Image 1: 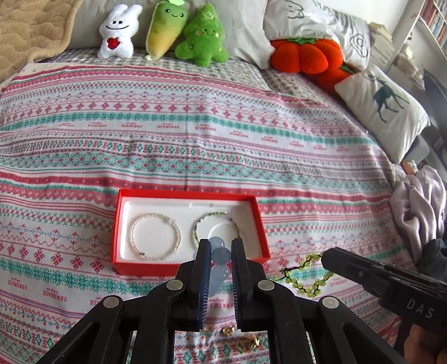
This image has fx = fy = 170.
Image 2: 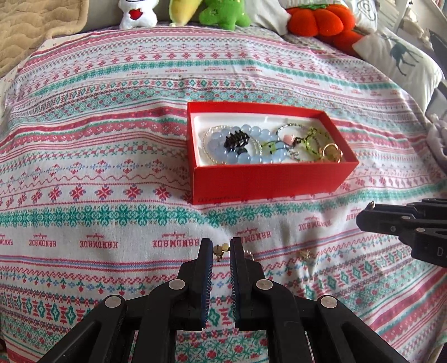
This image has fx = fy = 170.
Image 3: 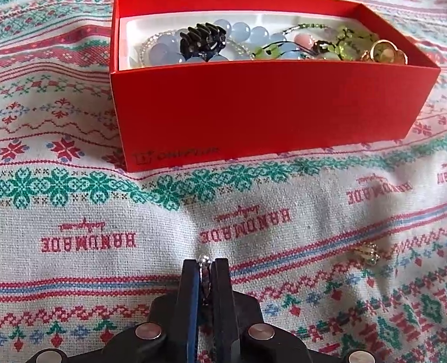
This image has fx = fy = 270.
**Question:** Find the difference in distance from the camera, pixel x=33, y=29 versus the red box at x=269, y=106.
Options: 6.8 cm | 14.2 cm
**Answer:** 6.8 cm

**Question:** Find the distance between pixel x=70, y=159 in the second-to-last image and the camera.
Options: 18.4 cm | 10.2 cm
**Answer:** 18.4 cm

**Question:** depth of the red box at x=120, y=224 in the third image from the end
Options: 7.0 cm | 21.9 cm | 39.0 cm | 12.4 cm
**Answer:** 21.9 cm

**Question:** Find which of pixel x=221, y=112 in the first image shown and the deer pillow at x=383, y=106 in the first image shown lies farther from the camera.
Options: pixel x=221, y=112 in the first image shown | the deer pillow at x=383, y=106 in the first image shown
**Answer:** the deer pillow at x=383, y=106 in the first image shown

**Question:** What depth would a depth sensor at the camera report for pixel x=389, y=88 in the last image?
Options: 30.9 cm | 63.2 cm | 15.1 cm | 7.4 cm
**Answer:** 15.1 cm

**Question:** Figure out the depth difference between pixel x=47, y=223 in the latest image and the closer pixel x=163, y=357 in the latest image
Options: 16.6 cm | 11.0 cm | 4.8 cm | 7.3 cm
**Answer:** 4.8 cm

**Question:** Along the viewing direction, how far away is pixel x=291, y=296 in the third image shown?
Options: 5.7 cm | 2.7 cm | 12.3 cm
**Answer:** 12.3 cm

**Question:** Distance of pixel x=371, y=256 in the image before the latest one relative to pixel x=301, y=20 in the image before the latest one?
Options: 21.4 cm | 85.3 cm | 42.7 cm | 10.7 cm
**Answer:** 85.3 cm

